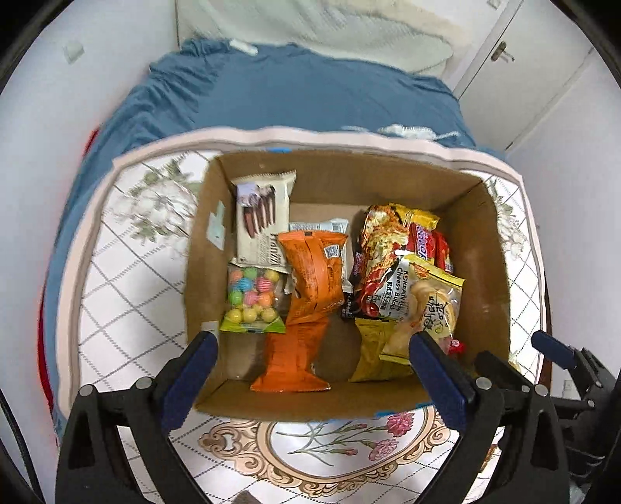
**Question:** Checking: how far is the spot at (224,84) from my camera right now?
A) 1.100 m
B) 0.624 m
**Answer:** B

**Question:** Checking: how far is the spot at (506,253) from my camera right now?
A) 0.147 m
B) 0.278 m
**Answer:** B

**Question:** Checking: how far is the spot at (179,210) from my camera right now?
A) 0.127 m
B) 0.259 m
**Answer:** B

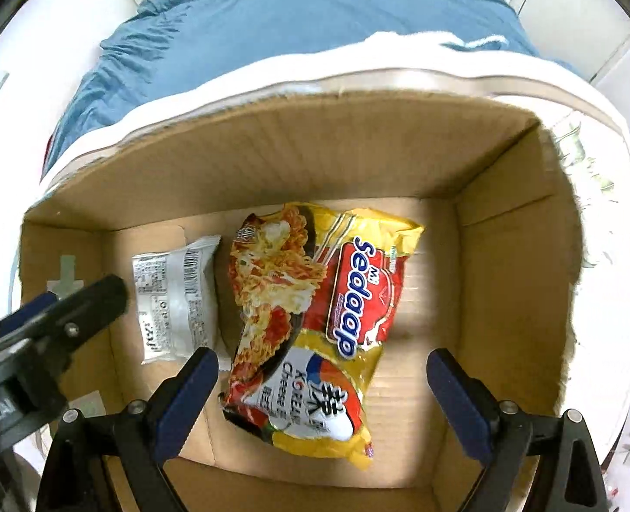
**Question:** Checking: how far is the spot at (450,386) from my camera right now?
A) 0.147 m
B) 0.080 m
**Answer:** B

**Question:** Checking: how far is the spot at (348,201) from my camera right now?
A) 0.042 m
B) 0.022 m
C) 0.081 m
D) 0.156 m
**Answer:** D

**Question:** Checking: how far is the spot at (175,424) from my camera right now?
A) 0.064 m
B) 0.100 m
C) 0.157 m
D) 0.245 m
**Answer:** A

